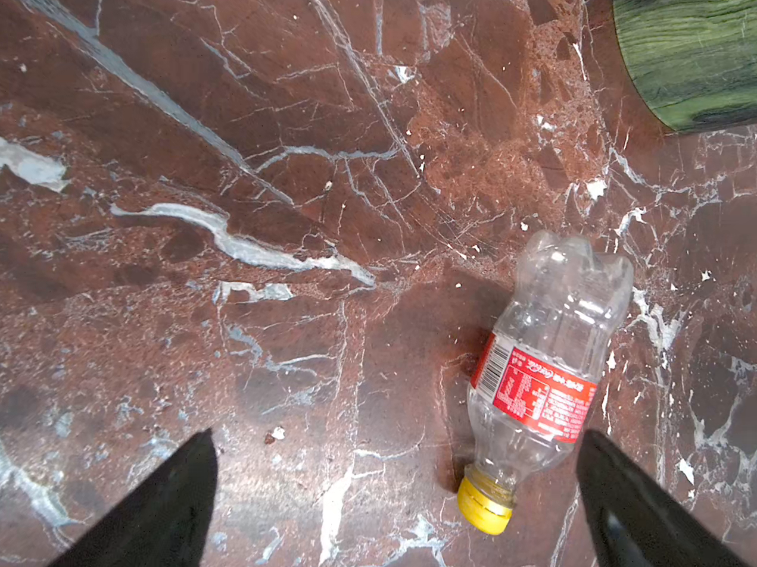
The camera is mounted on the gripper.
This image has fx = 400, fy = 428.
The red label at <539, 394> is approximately 0.032 metres in width.
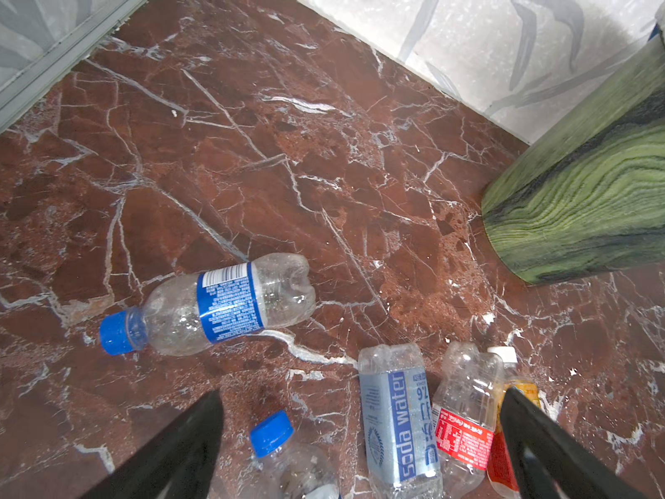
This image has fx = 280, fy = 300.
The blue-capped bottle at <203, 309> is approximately 0.053 metres in width.
